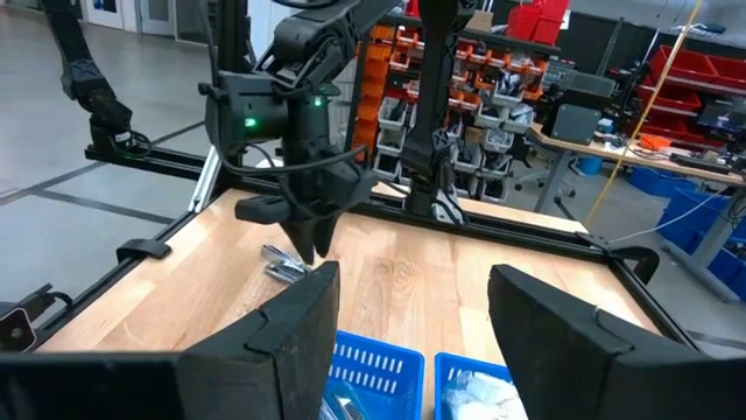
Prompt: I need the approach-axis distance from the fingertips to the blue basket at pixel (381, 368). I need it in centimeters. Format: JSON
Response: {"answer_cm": 18.6}

